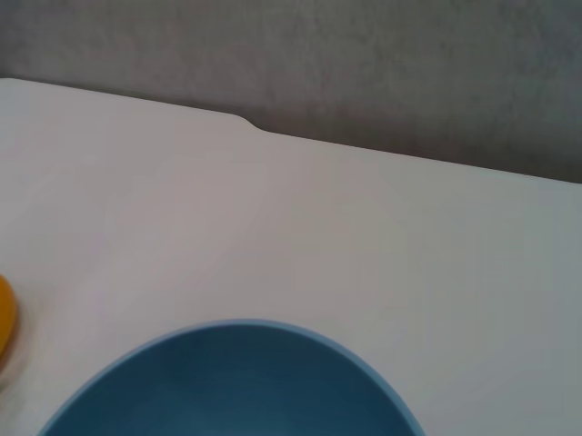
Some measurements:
**Is pixel (403, 380) nearer the camera than pixel (33, 273) is? Format: JSON**
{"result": true}

**Report the depth value at the banana @ (5, 318). Report lengths in millimetres. A rough figure will do. Format: JSON**
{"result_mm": 372}

**Can you see whether pixel (555, 219) or pixel (365, 322) is farther from the camera? Format: JSON**
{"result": "pixel (555, 219)"}

**How far from the camera would you say pixel (18, 343) is in millimetres? A rough figure will do. Format: JSON**
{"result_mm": 371}

**Please determine how far apart the banana @ (5, 318) and pixel (365, 322) are. Report lengths in millimetres. A rough figure will do. Format: JSON**
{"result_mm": 241}

